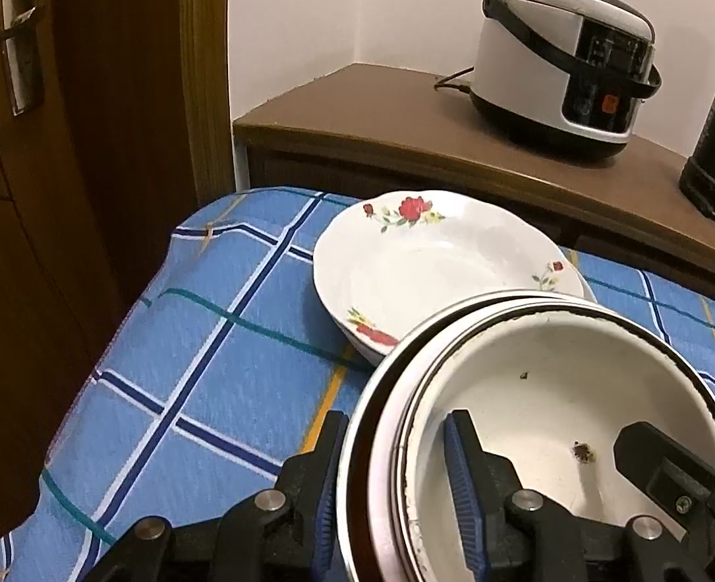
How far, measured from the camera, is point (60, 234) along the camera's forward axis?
1.361 ft

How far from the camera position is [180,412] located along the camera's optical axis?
0.204 m

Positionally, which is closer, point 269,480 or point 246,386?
point 269,480

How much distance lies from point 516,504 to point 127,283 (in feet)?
1.965

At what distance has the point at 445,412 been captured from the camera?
0.357ft

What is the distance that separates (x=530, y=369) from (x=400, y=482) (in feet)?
0.228

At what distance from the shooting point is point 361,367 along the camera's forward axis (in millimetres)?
236

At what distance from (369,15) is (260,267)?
23.37 inches

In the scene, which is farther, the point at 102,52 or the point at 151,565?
the point at 102,52

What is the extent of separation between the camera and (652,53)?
307mm

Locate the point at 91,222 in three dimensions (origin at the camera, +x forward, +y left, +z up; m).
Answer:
(0.464, 0.365, 0.098)

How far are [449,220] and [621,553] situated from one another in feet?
0.909

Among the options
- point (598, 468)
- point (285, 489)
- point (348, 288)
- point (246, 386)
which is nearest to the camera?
point (285, 489)

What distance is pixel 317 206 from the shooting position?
354mm

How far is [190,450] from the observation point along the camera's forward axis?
0.187 meters

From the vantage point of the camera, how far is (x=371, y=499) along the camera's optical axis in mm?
75

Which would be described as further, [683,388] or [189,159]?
[189,159]

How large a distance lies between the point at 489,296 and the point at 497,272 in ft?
0.580

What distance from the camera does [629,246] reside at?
0.352 meters

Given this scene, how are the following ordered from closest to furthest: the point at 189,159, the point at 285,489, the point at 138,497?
the point at 285,489, the point at 138,497, the point at 189,159

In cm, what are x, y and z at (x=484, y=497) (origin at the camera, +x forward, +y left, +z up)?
(7.5, -2.6, -4.3)

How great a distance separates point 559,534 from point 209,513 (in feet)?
0.535

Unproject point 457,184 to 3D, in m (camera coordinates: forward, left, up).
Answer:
(0.376, -0.095, 0.104)
